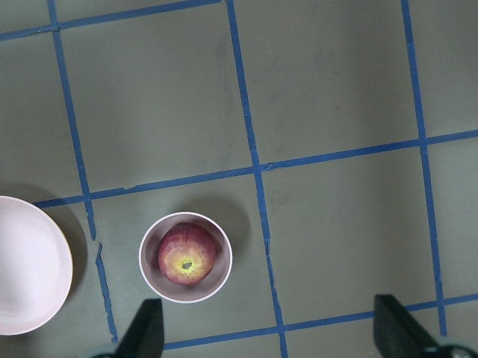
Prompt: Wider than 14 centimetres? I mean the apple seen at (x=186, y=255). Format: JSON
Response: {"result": false}

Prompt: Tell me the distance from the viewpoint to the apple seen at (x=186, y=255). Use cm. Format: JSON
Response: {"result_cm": 43.5}

